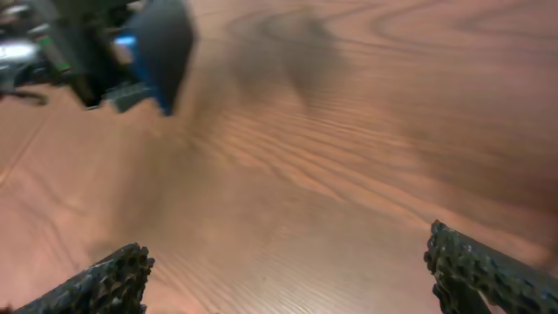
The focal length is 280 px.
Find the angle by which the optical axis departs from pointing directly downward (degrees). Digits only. 36
